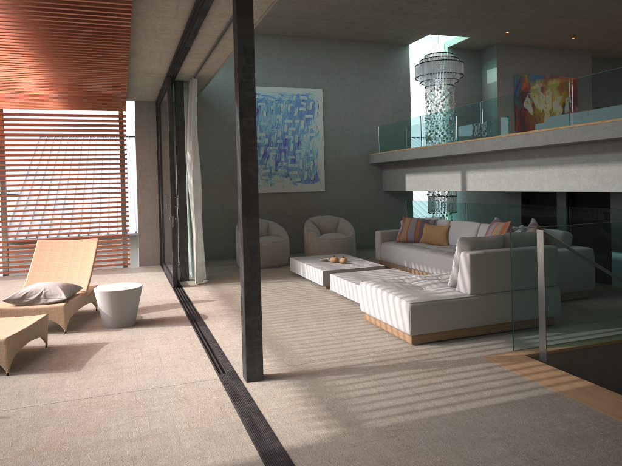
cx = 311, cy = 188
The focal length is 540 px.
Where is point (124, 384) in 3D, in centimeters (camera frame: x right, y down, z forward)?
(-133, 140, 382)

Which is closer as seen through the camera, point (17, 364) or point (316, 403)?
point (316, 403)

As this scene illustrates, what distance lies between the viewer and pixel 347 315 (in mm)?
5562

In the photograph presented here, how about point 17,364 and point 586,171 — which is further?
point 586,171

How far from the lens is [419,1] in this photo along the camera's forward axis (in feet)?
28.6

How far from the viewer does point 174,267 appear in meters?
7.37

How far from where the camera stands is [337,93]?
10.9 metres

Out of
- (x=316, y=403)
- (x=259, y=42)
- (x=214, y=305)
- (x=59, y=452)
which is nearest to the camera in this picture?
(x=59, y=452)

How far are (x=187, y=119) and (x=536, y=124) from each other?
494 cm

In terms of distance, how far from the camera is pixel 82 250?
20.4 feet

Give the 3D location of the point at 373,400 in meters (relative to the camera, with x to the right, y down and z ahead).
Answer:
(0.39, 1.34, 3.38)

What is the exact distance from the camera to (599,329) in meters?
4.58

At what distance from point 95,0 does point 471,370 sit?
3.84 meters

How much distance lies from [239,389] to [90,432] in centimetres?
95

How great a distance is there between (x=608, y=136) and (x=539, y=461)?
4.13 meters

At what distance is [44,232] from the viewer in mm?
11845

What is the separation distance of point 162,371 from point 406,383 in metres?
1.83

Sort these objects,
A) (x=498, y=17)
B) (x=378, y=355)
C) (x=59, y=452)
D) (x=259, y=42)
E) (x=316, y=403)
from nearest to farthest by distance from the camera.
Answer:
(x=59, y=452) → (x=316, y=403) → (x=378, y=355) → (x=498, y=17) → (x=259, y=42)

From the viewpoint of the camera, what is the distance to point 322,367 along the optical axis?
4.02 m

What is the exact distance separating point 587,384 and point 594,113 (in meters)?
3.61

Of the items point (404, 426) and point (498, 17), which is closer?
point (404, 426)

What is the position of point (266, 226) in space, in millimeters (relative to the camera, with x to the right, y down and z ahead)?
(-794, 688, 9551)

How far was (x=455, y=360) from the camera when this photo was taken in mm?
4089
